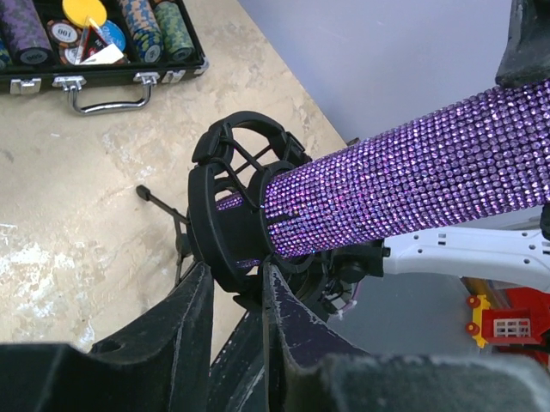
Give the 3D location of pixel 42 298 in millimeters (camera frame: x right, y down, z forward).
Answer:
(-236, 94, 361)

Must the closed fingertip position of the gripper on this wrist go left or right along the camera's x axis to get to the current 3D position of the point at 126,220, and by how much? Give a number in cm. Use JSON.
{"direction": "left", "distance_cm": 16.4}

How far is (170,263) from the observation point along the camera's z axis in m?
0.457

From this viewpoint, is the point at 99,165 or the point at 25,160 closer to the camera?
the point at 25,160

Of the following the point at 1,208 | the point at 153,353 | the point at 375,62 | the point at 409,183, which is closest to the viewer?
the point at 153,353

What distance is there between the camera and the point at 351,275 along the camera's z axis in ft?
1.635

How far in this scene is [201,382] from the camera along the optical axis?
116 millimetres

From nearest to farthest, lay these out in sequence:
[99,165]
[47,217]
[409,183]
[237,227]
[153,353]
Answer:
[153,353]
[409,183]
[237,227]
[47,217]
[99,165]

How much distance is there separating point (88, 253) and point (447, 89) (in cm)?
59.6

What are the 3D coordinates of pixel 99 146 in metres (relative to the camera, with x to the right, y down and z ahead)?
(-0.213, -0.072, 0.437)

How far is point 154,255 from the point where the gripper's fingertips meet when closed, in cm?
32.9

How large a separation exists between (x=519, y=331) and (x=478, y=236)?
495mm

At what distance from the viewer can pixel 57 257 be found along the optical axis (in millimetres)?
379

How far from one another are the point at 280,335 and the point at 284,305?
18 mm

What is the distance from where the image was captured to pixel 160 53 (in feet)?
1.629

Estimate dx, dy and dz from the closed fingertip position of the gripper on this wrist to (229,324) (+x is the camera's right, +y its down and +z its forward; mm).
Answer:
(-47, 132, 338)

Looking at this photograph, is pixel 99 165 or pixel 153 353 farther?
pixel 99 165

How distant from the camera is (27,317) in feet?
1.143

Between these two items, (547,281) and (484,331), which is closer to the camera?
(547,281)

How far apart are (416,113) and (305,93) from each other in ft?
0.677

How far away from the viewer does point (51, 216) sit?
0.385 m

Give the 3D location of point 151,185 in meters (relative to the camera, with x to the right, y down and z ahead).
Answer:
(-0.159, -0.026, 0.466)

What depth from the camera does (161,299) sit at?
43.7 cm

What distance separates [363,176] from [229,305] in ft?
1.295

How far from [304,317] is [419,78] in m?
0.643

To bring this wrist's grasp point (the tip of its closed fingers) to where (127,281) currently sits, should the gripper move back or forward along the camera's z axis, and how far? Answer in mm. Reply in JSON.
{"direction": "forward", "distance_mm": 270}

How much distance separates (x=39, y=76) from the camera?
37.7 cm
